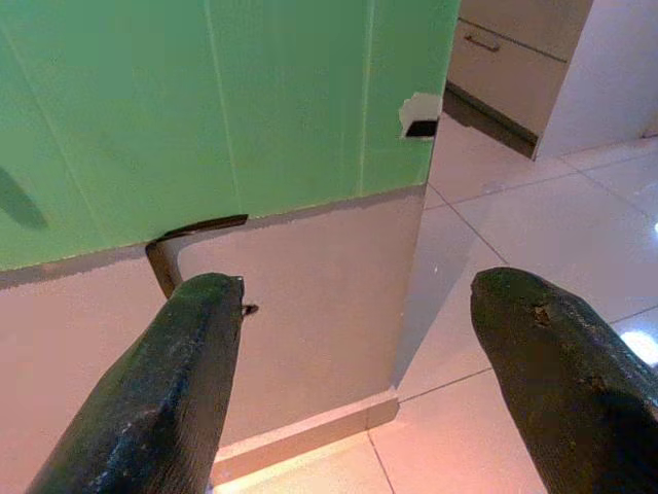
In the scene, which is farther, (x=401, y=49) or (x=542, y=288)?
(x=401, y=49)

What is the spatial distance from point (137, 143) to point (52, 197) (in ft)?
0.247

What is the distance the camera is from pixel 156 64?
270 millimetres

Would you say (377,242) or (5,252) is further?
(377,242)

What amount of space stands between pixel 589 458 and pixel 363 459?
0.783 metres

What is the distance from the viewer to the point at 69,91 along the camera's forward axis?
26.5 centimetres

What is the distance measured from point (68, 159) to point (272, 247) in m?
0.180

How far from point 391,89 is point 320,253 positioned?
17.4cm

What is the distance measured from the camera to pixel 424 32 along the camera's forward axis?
0.309 m

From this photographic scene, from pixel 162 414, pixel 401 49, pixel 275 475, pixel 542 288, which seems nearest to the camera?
pixel 162 414

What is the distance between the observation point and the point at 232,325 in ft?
0.292

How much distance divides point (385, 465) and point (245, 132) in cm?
67.3

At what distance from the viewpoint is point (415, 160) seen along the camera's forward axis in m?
0.386

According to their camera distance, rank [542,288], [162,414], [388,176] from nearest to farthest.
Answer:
[162,414] < [542,288] < [388,176]

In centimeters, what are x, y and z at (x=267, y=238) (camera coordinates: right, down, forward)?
(-5.7, -0.4, 38.9)

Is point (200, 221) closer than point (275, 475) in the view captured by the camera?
Yes

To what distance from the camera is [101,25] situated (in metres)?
0.249

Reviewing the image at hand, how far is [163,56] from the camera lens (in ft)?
0.881

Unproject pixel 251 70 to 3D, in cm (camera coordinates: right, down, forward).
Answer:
(-5.4, -12.0, 29.0)

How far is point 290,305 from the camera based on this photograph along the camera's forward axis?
0.466 m

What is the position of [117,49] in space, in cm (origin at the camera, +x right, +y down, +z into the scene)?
(-13.2, -12.0, 25.9)

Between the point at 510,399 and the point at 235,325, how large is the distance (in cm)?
6.0

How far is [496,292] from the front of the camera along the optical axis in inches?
3.55
